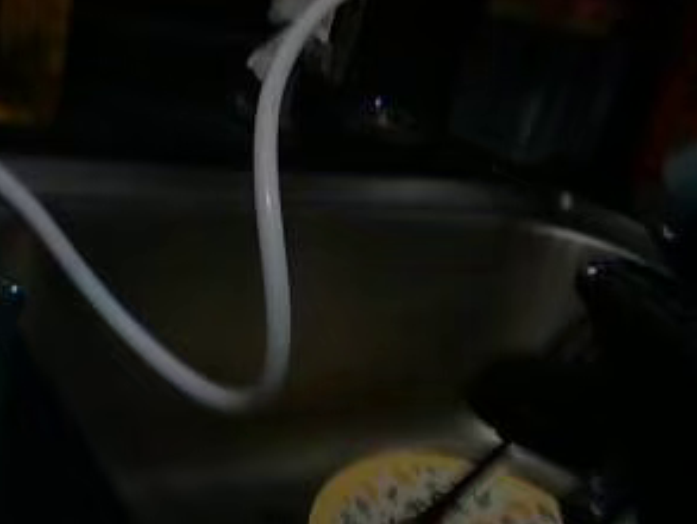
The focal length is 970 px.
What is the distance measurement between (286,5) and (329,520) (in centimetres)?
32.0

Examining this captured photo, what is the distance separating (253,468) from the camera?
0.639 meters

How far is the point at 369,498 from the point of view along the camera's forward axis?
0.633 m

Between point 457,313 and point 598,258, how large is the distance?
0.110 meters

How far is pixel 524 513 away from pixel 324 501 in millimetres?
141

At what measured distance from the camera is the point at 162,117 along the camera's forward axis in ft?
1.917

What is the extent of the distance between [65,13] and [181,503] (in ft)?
1.006

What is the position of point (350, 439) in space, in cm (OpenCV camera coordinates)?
(0.0, 12.2, 68.7)

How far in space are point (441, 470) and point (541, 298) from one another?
14.6cm

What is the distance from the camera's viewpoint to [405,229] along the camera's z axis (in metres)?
0.659

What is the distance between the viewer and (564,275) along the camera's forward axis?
723 millimetres

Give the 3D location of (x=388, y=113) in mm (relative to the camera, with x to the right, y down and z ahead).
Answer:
(29, -112, 716)

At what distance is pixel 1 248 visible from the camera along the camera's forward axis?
478mm

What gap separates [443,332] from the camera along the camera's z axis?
712 millimetres

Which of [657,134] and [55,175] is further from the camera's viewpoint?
[657,134]

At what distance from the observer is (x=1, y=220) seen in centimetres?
47.5

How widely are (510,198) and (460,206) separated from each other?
55 millimetres

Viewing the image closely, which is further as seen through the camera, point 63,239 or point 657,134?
point 657,134

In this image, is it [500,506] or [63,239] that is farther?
[500,506]

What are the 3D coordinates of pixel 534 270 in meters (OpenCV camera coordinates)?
(0.132, 0.004, 0.722)

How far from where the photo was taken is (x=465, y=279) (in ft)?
2.309
